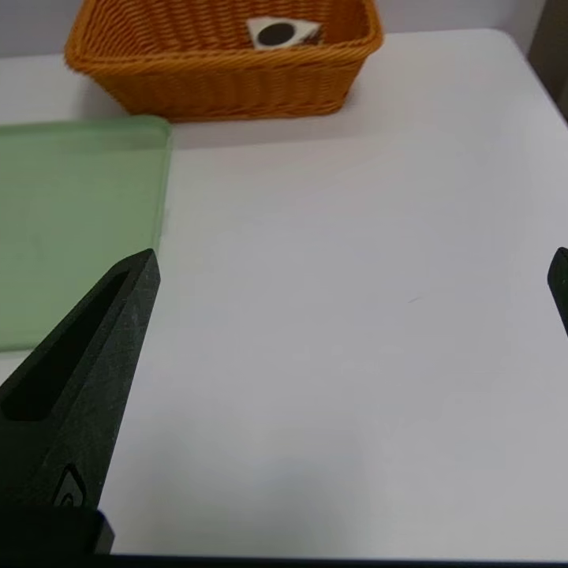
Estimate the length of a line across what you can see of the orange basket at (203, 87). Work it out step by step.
Real span: about 26.5 cm
Edge pixels: (65, 60), (364, 60)
Span in the image = 364 - 65 = 299 px
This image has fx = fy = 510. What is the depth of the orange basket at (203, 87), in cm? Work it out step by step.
Distance = focal length * real span / span in the image = 510 * 26.5 / 299 = 45.2 cm
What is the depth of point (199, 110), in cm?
52.0
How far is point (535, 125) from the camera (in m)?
0.53
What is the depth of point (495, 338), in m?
0.37
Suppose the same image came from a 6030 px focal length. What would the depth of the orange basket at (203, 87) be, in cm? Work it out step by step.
Distance = focal length * real span / span in the image = 6030 * 26.5 / 299 = 534.4 cm
